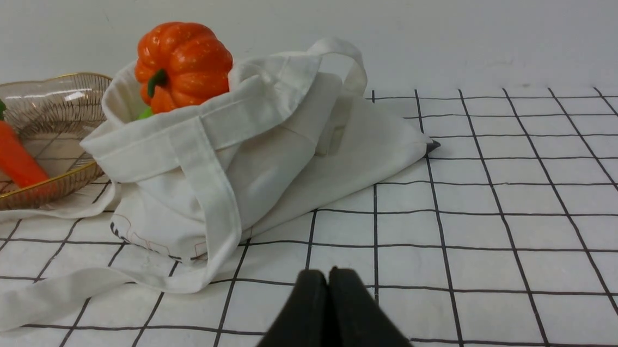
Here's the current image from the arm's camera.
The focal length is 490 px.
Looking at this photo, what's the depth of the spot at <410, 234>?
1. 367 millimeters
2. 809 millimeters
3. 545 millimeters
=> 1
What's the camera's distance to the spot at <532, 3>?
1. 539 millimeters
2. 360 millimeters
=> 1
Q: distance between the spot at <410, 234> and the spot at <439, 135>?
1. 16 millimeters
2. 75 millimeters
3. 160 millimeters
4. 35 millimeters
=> 3
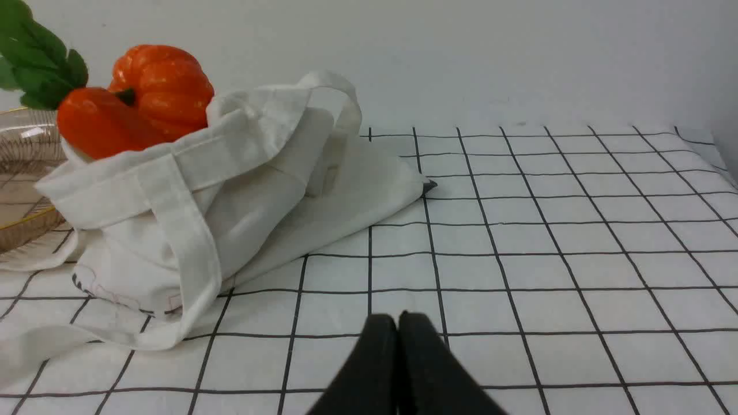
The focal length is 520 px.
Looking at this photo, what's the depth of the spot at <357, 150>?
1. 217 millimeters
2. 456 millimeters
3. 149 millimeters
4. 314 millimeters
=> 2
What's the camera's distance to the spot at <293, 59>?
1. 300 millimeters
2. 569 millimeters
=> 2
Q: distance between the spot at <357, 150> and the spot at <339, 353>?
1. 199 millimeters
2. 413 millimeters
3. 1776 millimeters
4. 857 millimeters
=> 1
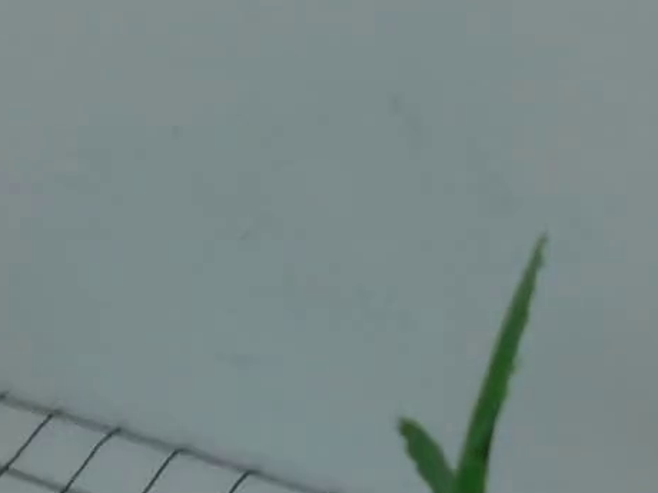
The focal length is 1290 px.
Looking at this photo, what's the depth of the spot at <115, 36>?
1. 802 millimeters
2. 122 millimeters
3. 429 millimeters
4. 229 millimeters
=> 3
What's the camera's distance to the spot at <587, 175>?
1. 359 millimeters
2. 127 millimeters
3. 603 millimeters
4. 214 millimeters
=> 1
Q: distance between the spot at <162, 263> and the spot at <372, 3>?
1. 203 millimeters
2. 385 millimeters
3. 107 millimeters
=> 1
